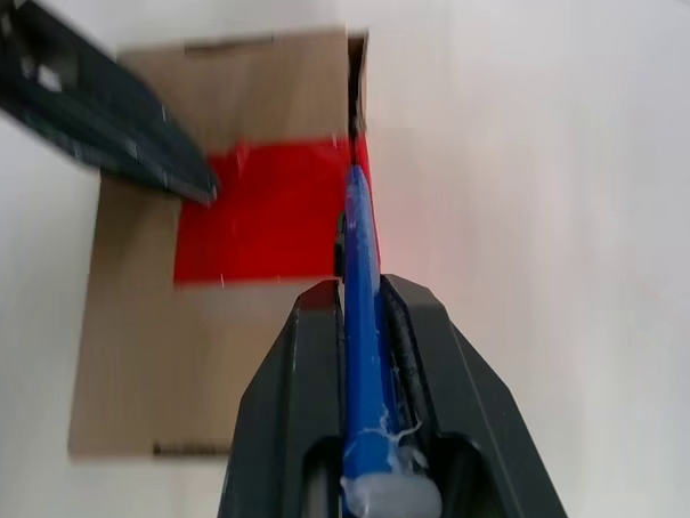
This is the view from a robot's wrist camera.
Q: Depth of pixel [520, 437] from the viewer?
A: about 0.059 meters
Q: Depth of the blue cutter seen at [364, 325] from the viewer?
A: about 0.072 meters
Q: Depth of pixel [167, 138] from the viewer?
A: about 0.129 meters
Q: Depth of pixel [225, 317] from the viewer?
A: about 0.133 meters
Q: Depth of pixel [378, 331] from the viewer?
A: about 0.072 meters
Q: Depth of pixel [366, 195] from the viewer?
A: about 0.130 meters
